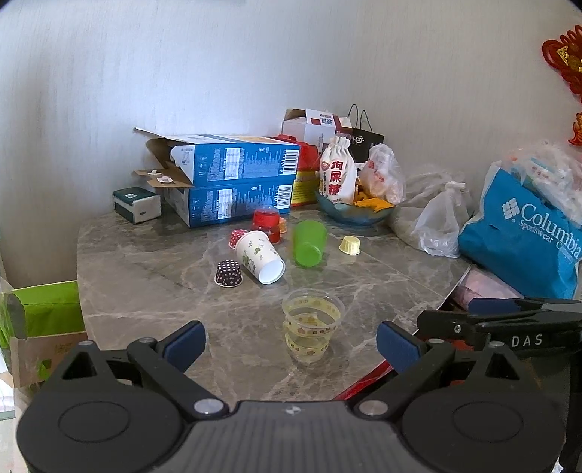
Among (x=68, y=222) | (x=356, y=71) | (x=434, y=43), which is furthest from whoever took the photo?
(x=356, y=71)

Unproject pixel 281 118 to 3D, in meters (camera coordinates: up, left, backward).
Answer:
(0.459, 0.035, -1.019)

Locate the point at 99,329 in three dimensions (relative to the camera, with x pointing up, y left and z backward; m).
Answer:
(-0.131, 0.284, -0.325)

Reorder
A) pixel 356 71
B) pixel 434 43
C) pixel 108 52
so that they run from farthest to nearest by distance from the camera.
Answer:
pixel 356 71, pixel 434 43, pixel 108 52

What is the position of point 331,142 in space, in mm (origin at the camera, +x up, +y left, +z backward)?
(275, -118, -777)

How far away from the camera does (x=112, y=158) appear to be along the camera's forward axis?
2.291ft

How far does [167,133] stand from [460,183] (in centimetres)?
92.8

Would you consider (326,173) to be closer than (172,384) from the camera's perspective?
No

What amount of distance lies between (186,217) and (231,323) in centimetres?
37.7

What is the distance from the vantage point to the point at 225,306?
42.3cm

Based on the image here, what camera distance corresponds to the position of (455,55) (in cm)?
75.5

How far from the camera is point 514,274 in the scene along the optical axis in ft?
1.82

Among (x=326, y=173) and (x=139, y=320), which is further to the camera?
(x=326, y=173)

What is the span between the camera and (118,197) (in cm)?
69.8

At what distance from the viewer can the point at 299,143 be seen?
85.1 cm

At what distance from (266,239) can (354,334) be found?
232mm

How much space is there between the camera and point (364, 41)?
106.0 centimetres

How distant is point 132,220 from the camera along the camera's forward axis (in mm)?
660

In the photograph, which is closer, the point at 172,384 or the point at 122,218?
the point at 172,384

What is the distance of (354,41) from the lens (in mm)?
1046

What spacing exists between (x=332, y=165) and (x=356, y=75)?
2.333ft

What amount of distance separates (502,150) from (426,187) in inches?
13.71

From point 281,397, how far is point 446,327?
213mm
